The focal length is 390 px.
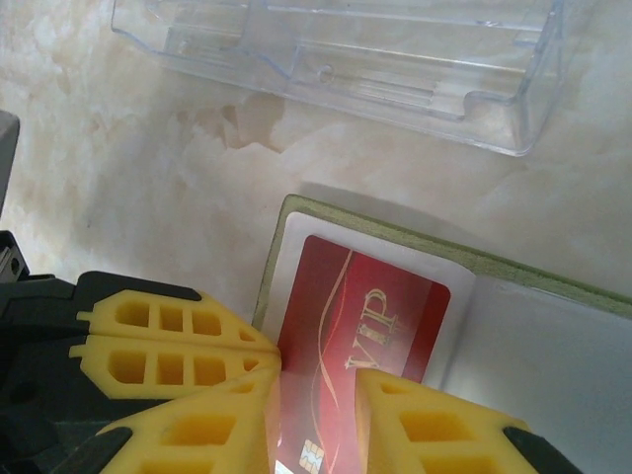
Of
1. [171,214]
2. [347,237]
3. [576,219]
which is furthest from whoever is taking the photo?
[171,214]

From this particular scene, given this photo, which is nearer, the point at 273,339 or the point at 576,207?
the point at 576,207

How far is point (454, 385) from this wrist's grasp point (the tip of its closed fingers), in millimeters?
45

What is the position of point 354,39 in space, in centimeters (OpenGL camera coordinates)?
(1.4, 7.7, -14.8)

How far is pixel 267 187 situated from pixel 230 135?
36 mm

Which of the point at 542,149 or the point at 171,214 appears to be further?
the point at 171,214

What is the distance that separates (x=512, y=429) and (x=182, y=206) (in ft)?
0.593

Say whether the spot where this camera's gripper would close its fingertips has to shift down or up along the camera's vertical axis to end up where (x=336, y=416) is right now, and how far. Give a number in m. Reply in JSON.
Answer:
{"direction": "down", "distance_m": 0.023}

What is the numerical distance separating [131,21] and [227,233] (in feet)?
0.532

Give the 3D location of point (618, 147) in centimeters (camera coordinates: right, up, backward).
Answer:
(7.9, 2.5, -10.1)

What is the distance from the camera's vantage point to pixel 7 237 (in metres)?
0.140

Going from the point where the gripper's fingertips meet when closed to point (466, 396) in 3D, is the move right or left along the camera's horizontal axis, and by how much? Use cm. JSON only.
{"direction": "right", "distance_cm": 4.3}

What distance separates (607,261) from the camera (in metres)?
0.101

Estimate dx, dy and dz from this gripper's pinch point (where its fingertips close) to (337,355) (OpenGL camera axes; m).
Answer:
(0.006, -0.003, -0.037)

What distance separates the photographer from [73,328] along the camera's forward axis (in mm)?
109

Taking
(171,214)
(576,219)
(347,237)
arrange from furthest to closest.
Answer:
(171,214)
(347,237)
(576,219)

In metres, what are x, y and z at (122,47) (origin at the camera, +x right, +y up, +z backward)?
(-0.123, 0.123, -0.245)

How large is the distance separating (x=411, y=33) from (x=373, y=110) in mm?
29

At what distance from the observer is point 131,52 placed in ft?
0.781

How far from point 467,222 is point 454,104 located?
3.9cm

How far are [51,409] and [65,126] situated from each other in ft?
0.865

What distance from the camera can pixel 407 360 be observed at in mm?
116

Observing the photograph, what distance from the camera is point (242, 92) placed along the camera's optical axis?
181mm

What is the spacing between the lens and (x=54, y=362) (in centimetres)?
10.1

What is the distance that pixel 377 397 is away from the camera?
7.4 cm

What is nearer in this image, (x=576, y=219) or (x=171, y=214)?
(x=576, y=219)

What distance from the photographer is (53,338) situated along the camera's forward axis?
10.9cm
